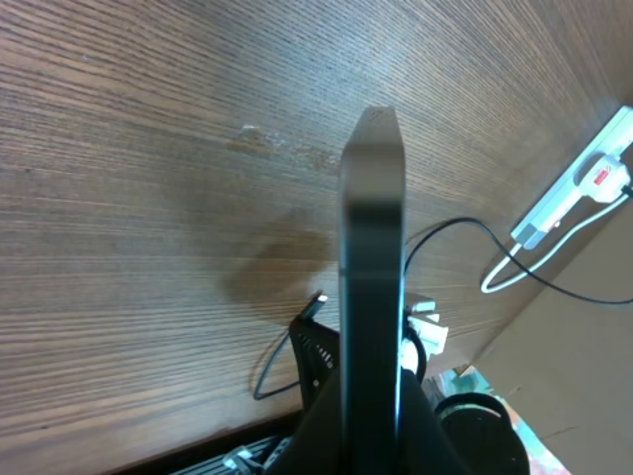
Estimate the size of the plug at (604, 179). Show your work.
Physical span ≈ 4.8 cm
Opposite edges: (591, 196), (620, 162)
Span in pixels = √((620 − 591)² + (196 − 162)²) = 45 px
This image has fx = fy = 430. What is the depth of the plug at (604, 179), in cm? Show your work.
Distance from the camera = focal length × physical span ÷ span in pixels = 430 × 4.8 ÷ 45 = 45.9 cm
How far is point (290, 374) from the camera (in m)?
0.454
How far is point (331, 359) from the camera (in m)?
0.355
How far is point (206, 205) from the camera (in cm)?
23.8
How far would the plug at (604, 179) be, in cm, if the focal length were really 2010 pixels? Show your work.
Distance from the camera = focal length × physical span ÷ span in pixels = 2010 × 4.8 ÷ 45 = 214.4 cm
